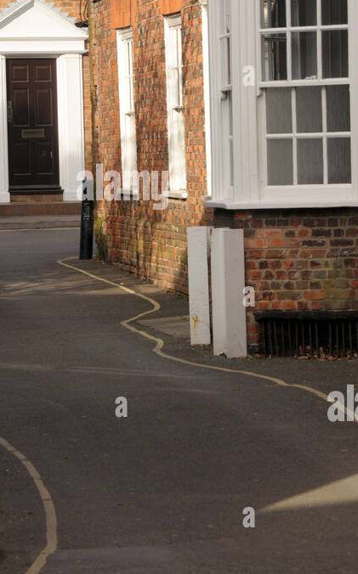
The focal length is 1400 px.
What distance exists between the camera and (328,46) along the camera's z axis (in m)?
13.1

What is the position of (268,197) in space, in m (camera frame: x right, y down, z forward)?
(0.85, -0.86, 13.35)

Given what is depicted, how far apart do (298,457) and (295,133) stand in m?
4.72

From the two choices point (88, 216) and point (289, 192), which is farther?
point (88, 216)

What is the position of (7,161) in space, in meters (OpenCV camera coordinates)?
(-3.83, -2.80, 30.98)

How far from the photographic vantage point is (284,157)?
1335cm

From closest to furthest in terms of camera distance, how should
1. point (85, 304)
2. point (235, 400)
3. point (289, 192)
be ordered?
point (235, 400) < point (289, 192) < point (85, 304)

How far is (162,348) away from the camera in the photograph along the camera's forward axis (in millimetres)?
14131

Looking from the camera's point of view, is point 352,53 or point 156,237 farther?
point 156,237

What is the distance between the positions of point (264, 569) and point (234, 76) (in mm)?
7444

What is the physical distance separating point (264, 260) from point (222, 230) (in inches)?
19.2

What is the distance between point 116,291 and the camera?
18.5 metres

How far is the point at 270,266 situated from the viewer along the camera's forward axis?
13.3 metres

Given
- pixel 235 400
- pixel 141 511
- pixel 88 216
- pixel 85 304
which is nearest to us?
pixel 141 511

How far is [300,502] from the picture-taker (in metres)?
8.17

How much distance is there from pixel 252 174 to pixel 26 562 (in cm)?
680

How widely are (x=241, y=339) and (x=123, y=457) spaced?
4170 millimetres

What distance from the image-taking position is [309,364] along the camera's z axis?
12899 millimetres

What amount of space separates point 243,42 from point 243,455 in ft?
17.1

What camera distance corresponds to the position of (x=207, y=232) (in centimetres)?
1422

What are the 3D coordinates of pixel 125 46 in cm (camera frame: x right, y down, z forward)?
(-80, -360, 2071)

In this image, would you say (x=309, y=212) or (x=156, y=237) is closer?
(x=309, y=212)

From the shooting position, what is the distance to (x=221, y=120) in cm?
1418
